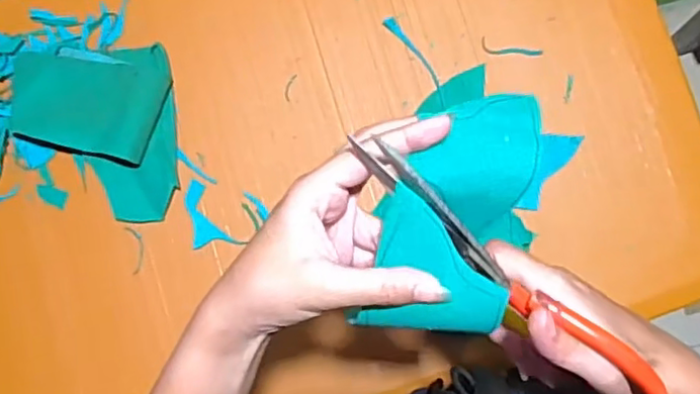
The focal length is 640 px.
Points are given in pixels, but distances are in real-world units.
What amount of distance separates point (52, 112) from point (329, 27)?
26.7 cm

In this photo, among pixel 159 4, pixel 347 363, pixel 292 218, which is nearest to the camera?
pixel 292 218

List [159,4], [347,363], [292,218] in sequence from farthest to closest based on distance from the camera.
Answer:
[159,4] → [347,363] → [292,218]

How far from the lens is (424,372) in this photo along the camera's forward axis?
556 millimetres

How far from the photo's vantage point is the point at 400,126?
1.002ft

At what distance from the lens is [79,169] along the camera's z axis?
60.1cm

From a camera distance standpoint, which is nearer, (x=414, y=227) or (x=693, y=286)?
(x=414, y=227)

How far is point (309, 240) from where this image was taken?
0.304 m

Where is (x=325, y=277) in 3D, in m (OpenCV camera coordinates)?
(-0.011, 0.037, 0.296)

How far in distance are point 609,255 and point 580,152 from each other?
0.096 metres

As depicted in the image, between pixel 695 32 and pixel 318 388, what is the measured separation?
3.132 feet

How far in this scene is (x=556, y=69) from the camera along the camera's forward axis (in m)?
0.592

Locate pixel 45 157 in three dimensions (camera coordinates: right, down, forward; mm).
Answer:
(-289, -38, 608)

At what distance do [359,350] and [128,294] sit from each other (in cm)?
21.4

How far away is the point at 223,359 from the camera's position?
1.051ft

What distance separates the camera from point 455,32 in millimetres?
602

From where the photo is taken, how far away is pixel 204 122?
60.3 centimetres

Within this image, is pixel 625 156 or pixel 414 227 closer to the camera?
pixel 414 227

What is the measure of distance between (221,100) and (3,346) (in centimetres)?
29.5

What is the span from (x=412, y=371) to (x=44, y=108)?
0.408m

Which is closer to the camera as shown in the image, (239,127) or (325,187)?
(325,187)

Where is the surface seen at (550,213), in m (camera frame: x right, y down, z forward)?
(0.181, 0.015, 0.578)

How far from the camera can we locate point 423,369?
556 millimetres
